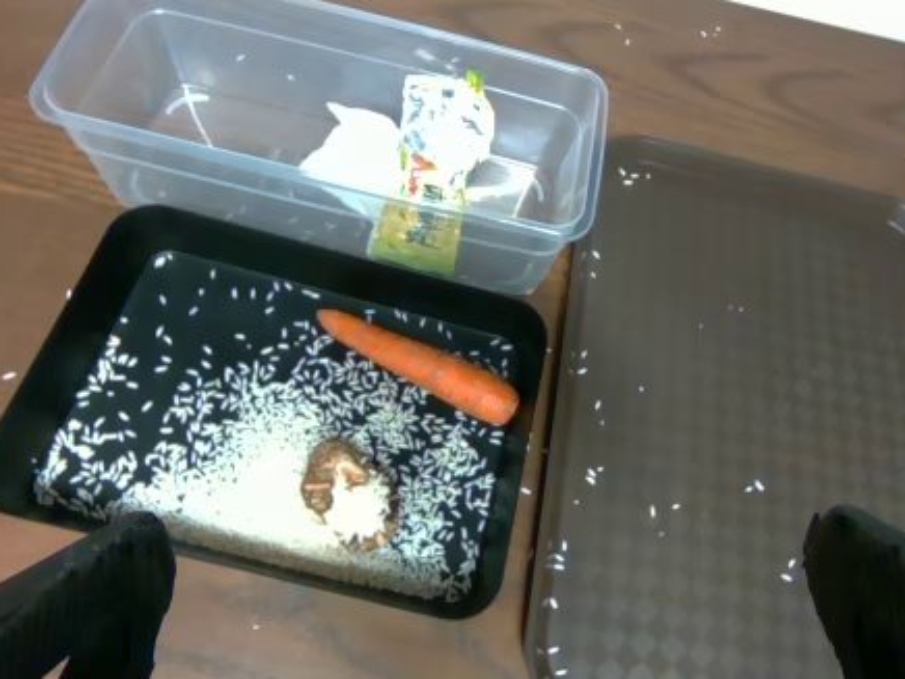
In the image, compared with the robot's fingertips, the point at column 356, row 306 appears higher.
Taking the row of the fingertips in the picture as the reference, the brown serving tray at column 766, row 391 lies above it.
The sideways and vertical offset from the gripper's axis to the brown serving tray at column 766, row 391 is 0.187 meters to the right and 0.182 meters down.
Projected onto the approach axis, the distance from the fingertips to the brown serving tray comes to 0.317 meters.
